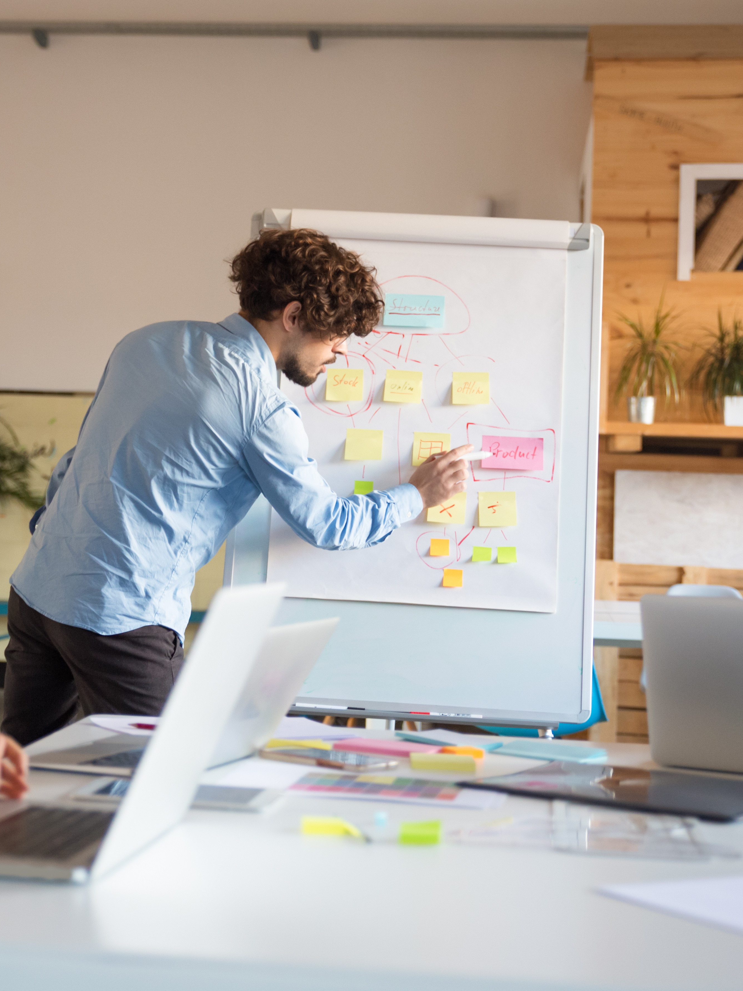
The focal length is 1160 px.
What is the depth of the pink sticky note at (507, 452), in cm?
239.3
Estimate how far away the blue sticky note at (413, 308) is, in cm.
243.6
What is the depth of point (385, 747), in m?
1.559
